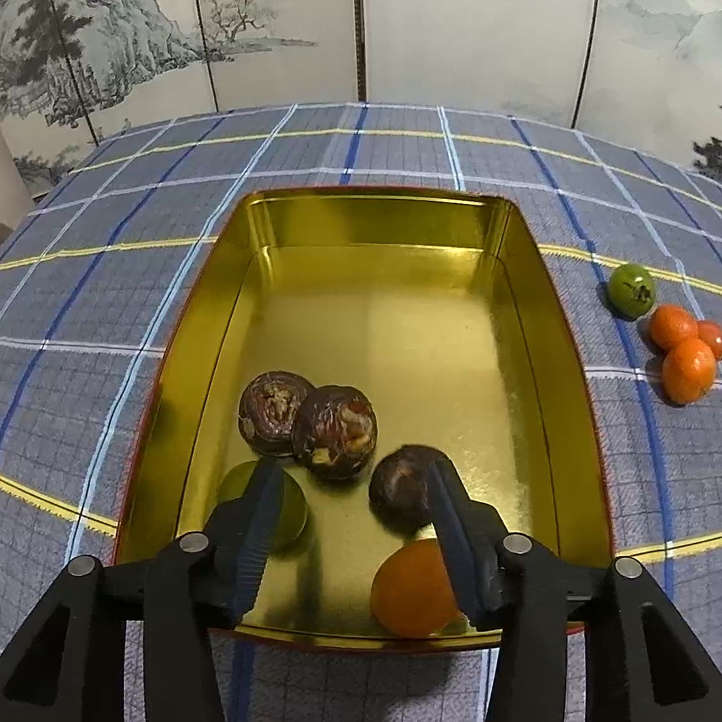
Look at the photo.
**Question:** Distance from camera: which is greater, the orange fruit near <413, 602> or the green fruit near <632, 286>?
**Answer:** the green fruit

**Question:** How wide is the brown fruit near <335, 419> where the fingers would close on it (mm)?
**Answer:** 35 millimetres

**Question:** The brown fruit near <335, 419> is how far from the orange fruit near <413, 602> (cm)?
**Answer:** 7.6 centimetres

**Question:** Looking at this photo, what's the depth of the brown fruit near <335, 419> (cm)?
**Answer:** 15.3 centimetres

